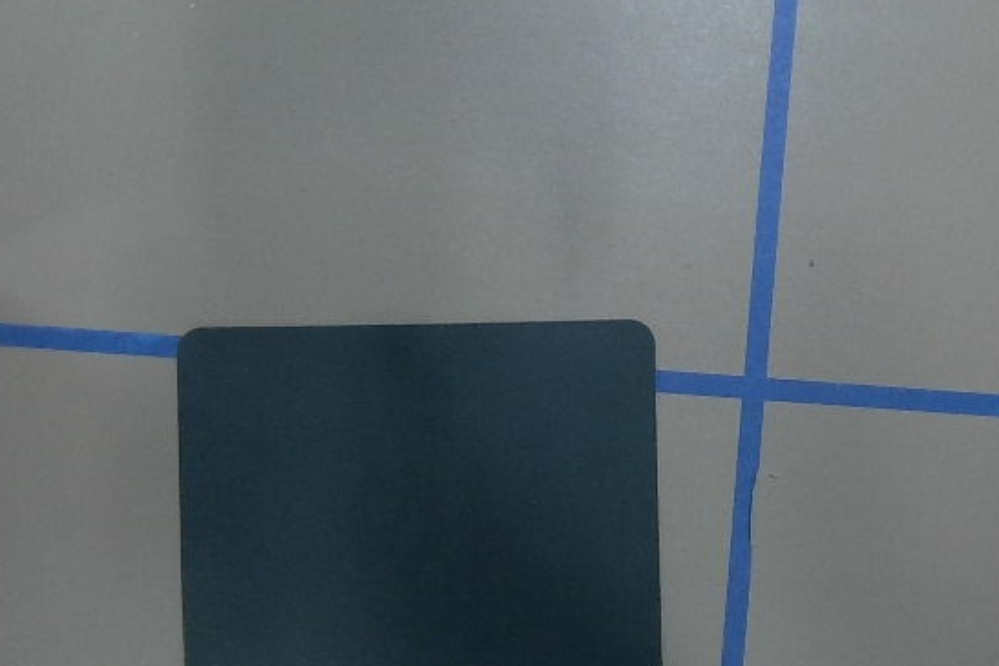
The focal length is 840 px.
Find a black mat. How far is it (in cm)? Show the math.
Location: (417, 511)
Endpoints: (181, 516), (658, 506)
Apparent size = √((658 − 181)² + (516 − 506)²) = 477 px
Real size ≈ 20.9 cm
Distance = focal length × real size / apparent size = 840 × 20.9 / 477 = 36.8 cm
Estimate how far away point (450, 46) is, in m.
0.369
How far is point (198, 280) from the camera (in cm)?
36.8
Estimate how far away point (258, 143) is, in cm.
36.8
